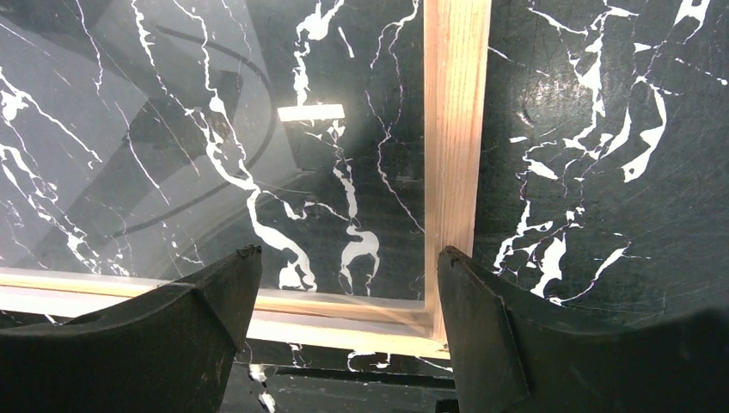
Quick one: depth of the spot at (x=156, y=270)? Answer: About 0.225 metres.
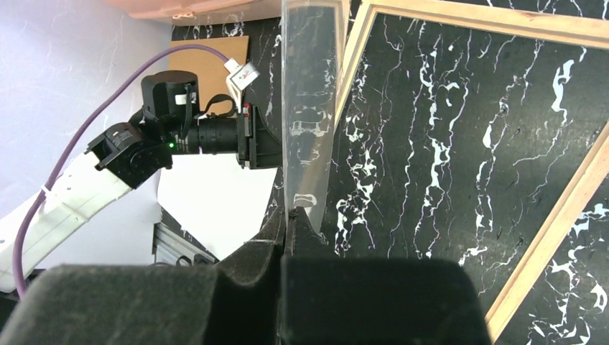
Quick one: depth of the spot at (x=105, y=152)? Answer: About 0.397 metres.
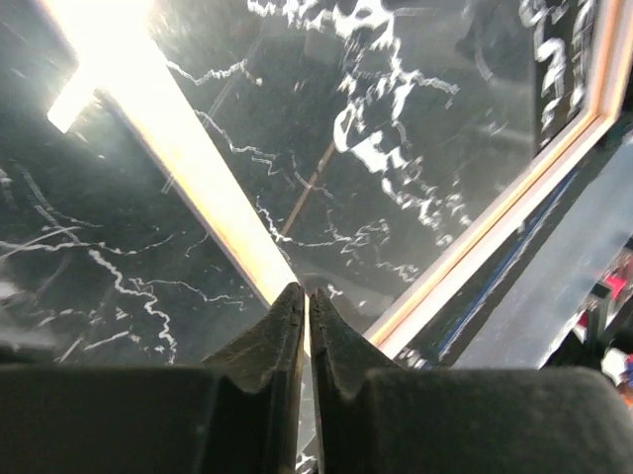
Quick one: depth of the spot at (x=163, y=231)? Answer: About 0.165 metres.
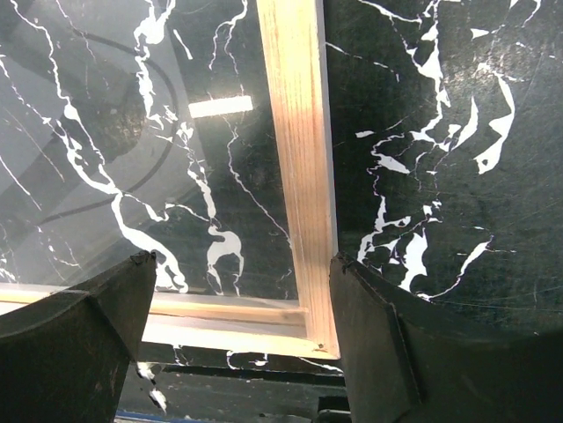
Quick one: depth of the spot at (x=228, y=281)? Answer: About 0.200 metres.
